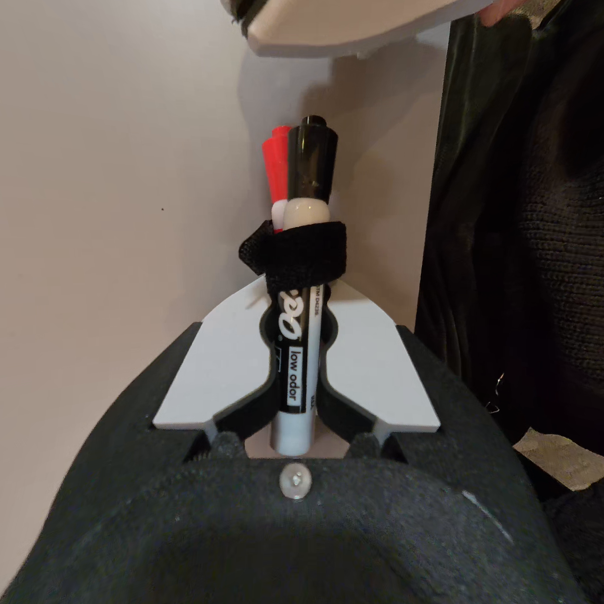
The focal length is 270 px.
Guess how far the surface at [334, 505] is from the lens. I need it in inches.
1.9 inches
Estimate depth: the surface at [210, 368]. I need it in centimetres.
7.8 centimetres
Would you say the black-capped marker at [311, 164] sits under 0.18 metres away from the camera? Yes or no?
yes
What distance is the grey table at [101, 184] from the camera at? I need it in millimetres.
122 millimetres
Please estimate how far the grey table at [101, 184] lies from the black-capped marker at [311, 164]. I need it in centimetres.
10.0 centimetres
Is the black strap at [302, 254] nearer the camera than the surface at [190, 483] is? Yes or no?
no
